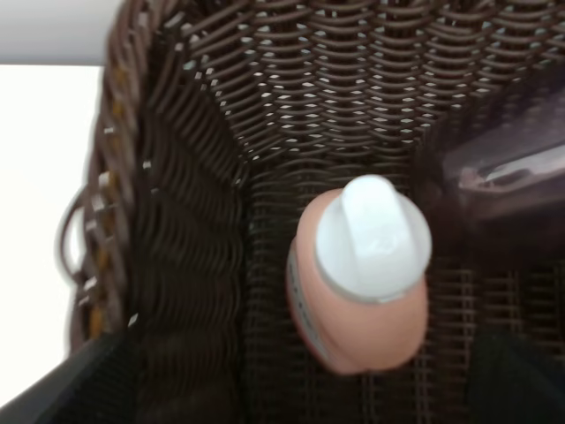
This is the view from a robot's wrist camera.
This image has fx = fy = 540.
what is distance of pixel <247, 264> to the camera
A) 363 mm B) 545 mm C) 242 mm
C)
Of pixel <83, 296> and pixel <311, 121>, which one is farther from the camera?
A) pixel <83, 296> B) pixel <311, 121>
B)
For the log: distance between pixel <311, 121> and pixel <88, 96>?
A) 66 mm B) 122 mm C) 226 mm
B)
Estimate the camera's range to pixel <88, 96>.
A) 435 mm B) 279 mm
B)
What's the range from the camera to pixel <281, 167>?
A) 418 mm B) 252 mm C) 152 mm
B)
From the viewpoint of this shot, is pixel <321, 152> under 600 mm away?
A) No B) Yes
B)
